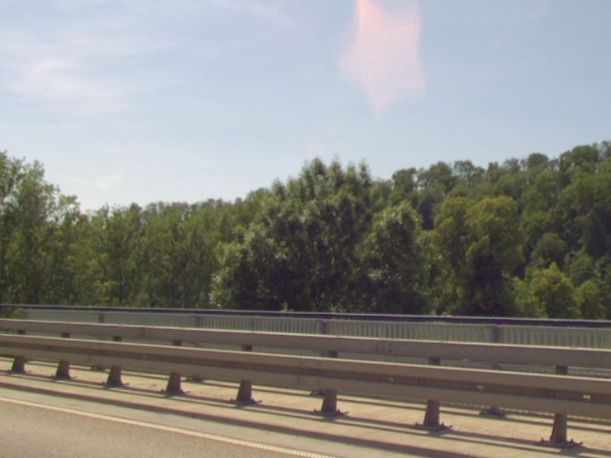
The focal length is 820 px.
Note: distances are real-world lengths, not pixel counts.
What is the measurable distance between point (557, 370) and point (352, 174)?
2934 centimetres

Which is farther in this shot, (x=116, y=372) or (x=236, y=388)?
(x=116, y=372)

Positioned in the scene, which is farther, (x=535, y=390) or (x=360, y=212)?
(x=360, y=212)

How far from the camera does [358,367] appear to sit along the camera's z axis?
805 centimetres

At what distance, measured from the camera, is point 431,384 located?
24.6 ft

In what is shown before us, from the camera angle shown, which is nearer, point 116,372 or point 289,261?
point 116,372

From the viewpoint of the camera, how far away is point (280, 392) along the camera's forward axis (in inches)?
415

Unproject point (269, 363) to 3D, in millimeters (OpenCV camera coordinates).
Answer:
(-384, 1419, 8899)

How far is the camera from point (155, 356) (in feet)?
33.9

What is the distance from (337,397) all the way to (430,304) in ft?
84.0

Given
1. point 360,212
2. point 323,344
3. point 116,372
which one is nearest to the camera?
point 323,344

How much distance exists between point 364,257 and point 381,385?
3032 centimetres

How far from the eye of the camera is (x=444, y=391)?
7.26m

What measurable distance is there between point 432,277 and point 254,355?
92.8 ft

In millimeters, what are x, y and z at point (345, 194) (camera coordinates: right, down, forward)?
(1750, -1385, 35166)

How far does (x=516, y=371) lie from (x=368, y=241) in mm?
26084

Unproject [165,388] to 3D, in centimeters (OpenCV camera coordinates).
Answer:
(-186, 209, 1108)

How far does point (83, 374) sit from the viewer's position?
12.9m

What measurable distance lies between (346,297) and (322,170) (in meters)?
6.14

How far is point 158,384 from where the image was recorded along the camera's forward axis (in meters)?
11.7

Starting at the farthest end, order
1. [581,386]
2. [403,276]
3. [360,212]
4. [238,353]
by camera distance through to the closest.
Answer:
[360,212]
[403,276]
[238,353]
[581,386]

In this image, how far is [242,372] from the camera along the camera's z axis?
9169mm

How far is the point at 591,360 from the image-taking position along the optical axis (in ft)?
21.8
